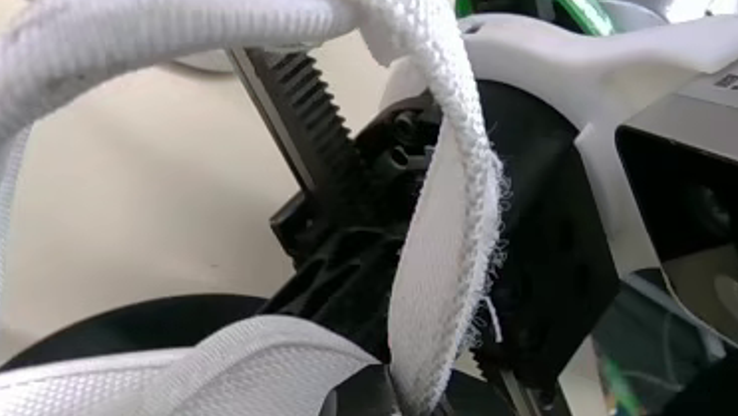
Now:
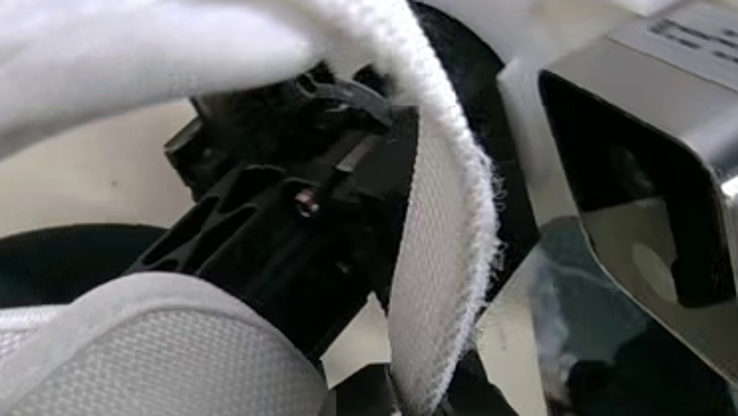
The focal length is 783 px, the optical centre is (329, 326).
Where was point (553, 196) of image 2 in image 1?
[634, 247]
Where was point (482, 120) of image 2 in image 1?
[562, 181]
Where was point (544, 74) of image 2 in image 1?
[619, 130]
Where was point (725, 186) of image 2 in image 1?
out of view
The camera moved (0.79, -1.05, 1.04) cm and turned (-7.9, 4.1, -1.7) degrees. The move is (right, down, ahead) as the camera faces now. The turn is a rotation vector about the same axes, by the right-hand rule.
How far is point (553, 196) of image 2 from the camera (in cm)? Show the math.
Match in image 1: (634, 247)
Lens distortion: small
Corrected for the turn = (634, 247) rotated by (7.9, -4.1, 1.7) degrees = (581, 147)
Parallax in y = 147 - 196 = -49 px
Pixels from centre = 147 - 326 = -179 px
Depth = (focal length × move down - pixels from centre × move ahead) / parallax = (783 × (-1.05) - (-179) × 1.04) / (-49) = (-822.15 - (-186.16)) / (-49) = -635.99 / (-49) = 13.0 cm
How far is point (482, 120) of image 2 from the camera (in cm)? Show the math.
Match in image 1: (562, 181)
Lens distortion: small
Corrected for the turn = (562, 181) rotated by (7.9, -4.1, 1.7) degrees = (515, 76)
Parallax in y = 76 - 120 = -44 px
Pixels from centre = 76 - 326 = -250 px
Depth = (focal length × move down - pixels from centre × move ahead) / parallax = (783 × (-1.05) - (-250) × 1.04) / (-44) = (-822.15 - (-260)) / (-44) = -562.15 / (-44) = 12.8 cm
